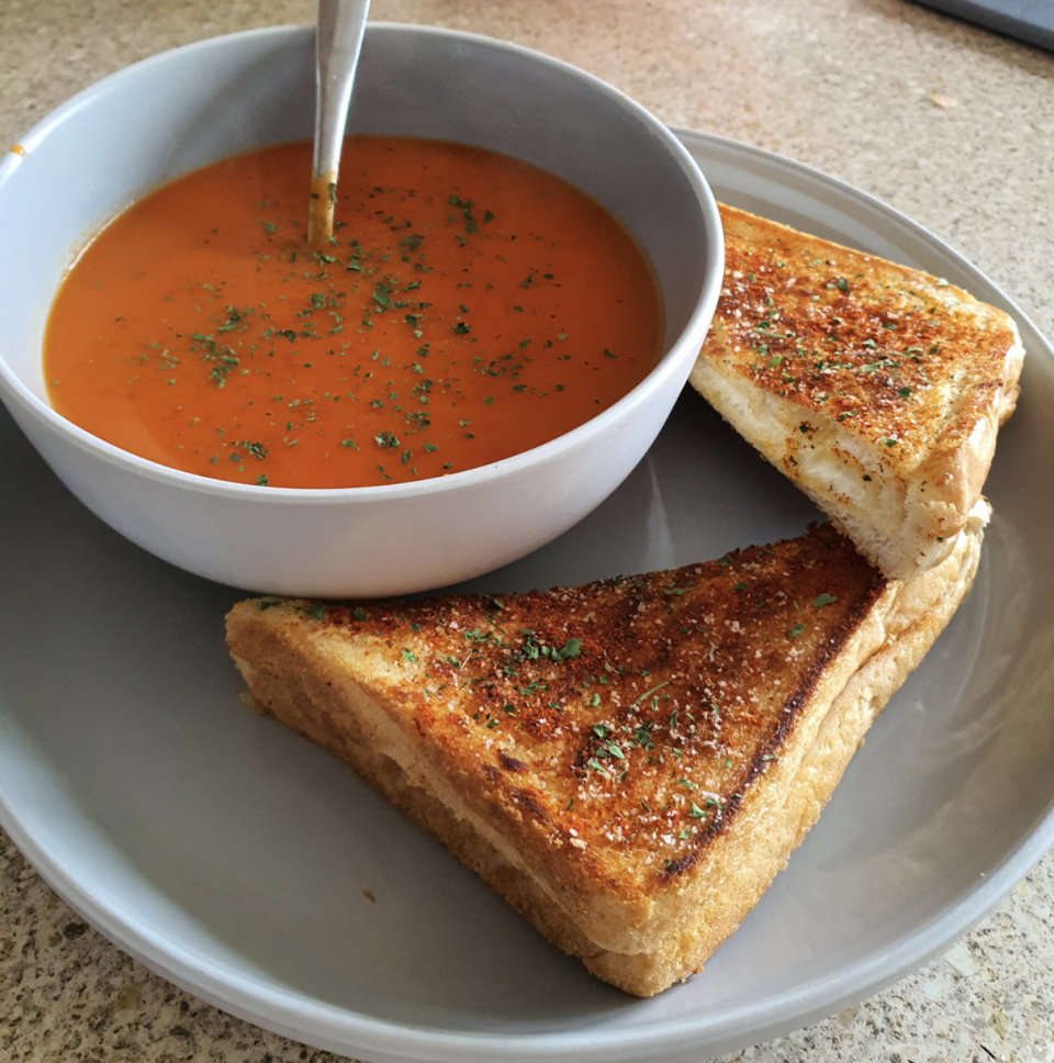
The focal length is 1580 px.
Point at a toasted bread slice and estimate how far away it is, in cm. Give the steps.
Position in the image: (612, 727)
Edges: (266, 711), (886, 700)
Size in pixels = sqrt((886 - 266)^2 + (711 - 700)^2) = 620 px
Actual size ≈ 12.5 cm
Depth = focal length * actual size / size in pixels = 1580 * 12.5 / 620 = 31.9 cm
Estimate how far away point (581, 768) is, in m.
0.310
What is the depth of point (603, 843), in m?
0.299
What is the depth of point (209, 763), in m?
0.319
